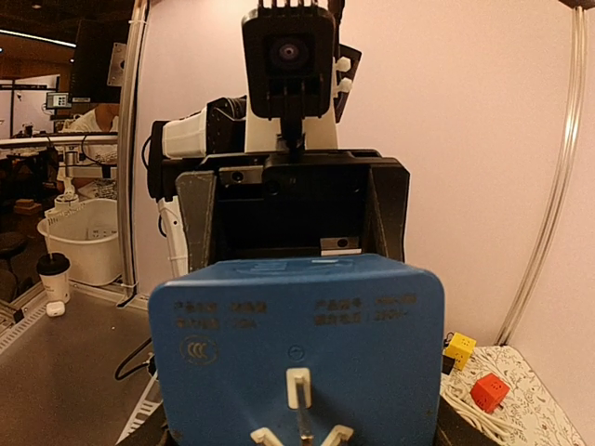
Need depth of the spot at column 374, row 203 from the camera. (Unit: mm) 137 mm or so.
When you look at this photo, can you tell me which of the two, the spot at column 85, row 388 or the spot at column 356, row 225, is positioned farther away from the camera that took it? The spot at column 85, row 388 is further.
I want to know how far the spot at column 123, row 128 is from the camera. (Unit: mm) I'd say 588 mm.
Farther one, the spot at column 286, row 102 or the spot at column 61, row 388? That's the spot at column 61, row 388.
